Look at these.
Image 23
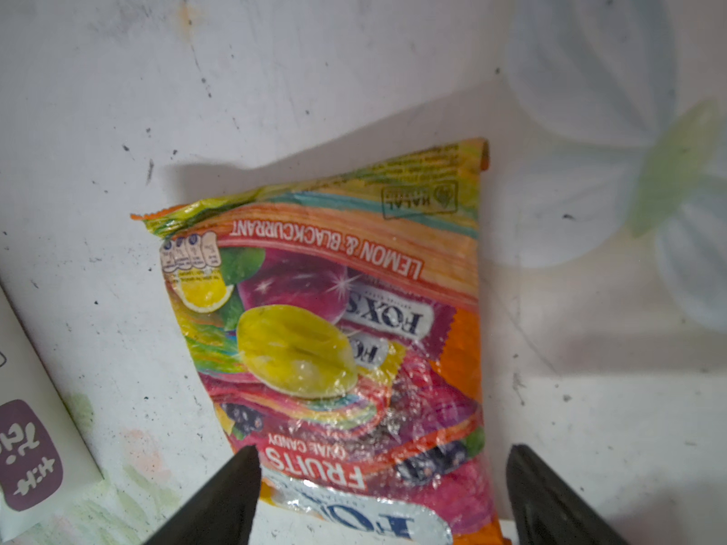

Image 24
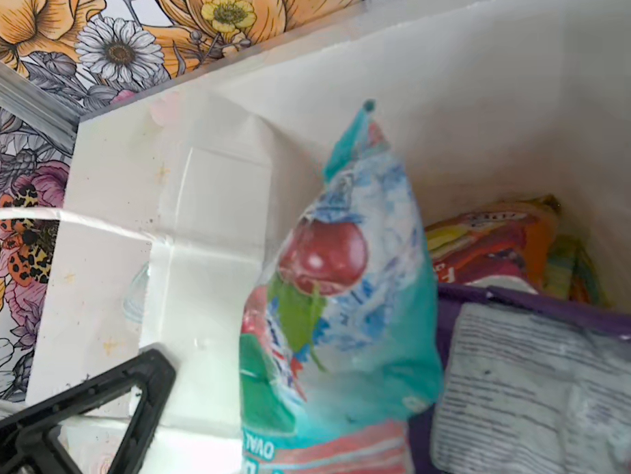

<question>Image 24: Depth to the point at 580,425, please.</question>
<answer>about 6.5 inches</answer>
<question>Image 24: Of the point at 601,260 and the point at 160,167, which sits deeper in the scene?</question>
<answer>the point at 160,167</answer>
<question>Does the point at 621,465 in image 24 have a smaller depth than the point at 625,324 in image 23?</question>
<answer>no</answer>
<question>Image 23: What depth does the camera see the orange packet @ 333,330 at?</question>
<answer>about 3.9 inches</answer>
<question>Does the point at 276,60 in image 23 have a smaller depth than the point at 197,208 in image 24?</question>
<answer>yes</answer>
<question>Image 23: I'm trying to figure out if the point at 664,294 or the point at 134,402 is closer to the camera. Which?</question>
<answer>the point at 664,294</answer>
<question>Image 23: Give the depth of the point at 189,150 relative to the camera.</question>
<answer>about 5.2 inches</answer>
